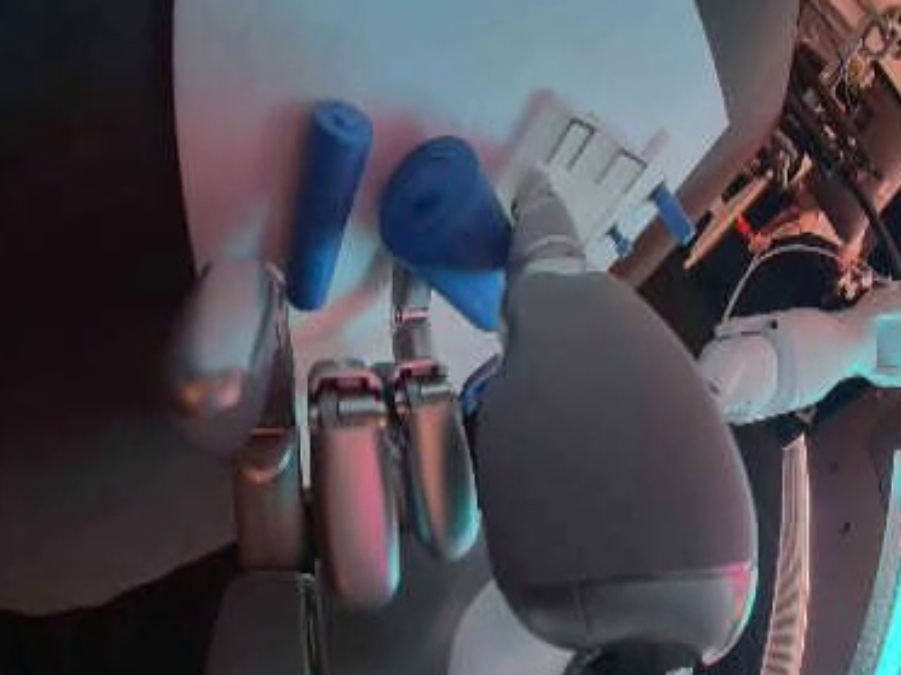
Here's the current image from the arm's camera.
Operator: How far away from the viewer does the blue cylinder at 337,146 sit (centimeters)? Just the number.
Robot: 6.4
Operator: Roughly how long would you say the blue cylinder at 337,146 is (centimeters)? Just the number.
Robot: 5.3
